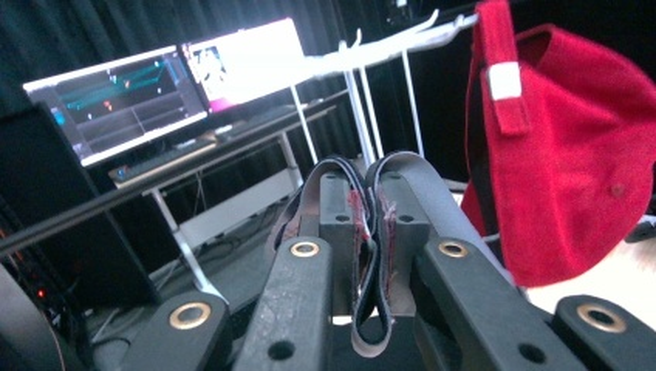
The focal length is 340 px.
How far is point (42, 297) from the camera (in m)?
1.538
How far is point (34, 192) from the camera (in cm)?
144.8
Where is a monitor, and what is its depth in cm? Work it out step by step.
Position in the image: (119, 102)
Edges: (57, 124), (185, 71)
Size in pixels = √((185 − 57)² + (124 − 71)²) = 139 px
Actual size ≈ 56.8 cm
Distance = focal length × actual size ÷ size in pixels = 340 × 56.8 ÷ 139 = 138.9 cm
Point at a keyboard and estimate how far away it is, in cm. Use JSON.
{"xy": [126, 173], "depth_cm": 140.1}
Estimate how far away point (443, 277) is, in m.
0.065
